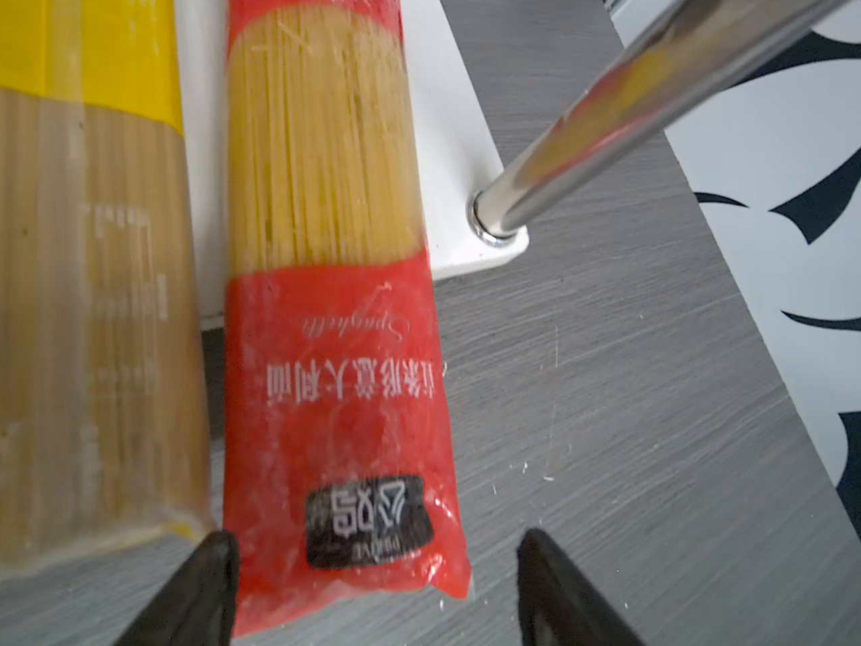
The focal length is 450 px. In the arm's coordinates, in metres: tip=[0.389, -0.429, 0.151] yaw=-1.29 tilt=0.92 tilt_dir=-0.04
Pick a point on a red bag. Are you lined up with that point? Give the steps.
Red bag: at (340, 335)
Spot straight below the gripper: (321, 551)
Gap right in the picture ~ 0.004 m
Gap up in the picture ~ 0.057 m
Picture right, in the arm's axes = (cos(yaw), sin(yaw)) = (cos(-1.29), sin(-1.29)) = (0.277, -0.961)
Picture up, in the arm's axes = (-sin(yaw), cos(yaw)) = (0.961, 0.277)
Move = gap right * picture right + gap up * picture up = 0.004 * (0.277, -0.961) + 0.057 * (0.961, 0.277) = (0.056, 0.012) m
New position = tip + move = (0.389, -0.429) + (0.056, 0.012) = (0.445, -0.417) m
Distance to move = sqrt(0.056**2 + 0.012**2) = 0.057 m
Lined up (within 0.02 m)? 0.057 >= 0.02, so no
